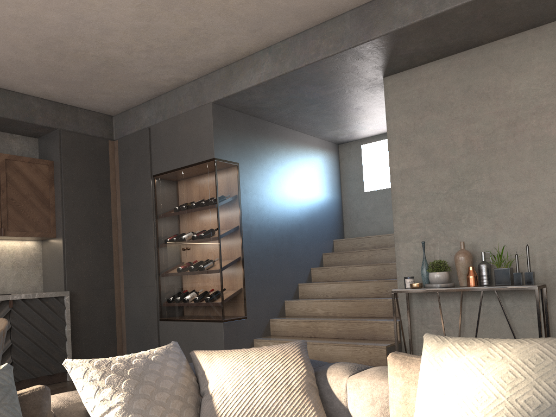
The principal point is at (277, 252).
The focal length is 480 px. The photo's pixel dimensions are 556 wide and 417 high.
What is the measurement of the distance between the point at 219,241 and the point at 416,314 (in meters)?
1.98

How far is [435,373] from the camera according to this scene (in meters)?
1.48

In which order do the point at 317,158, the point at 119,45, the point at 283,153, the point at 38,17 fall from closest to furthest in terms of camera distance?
the point at 38,17 → the point at 119,45 → the point at 283,153 → the point at 317,158

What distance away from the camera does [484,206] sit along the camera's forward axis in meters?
3.87

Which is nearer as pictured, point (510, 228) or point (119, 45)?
point (510, 228)

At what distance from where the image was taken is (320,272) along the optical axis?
230 inches

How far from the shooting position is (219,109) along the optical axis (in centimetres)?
487

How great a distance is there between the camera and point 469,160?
3.94 meters

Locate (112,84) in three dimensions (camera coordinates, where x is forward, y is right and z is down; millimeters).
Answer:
(4960, -1716, -1733)

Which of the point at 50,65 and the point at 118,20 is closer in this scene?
the point at 118,20

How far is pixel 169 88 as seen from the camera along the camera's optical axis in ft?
16.8

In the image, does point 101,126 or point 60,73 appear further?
point 101,126

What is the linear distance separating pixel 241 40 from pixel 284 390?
336cm

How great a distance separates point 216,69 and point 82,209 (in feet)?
7.24

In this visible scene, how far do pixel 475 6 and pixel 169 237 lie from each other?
353 centimetres

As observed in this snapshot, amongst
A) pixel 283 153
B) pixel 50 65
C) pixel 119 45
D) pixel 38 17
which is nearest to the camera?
pixel 38 17

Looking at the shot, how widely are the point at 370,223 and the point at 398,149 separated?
2.11 meters

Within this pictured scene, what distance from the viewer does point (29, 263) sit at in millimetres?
5437

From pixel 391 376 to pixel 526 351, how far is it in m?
0.47

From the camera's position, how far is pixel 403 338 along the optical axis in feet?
13.5

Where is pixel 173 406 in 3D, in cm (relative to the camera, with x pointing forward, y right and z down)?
(173, -38, 56)

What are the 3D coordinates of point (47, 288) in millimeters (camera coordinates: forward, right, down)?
(5469, -2629, 406)

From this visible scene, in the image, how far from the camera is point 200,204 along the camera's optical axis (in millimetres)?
4912
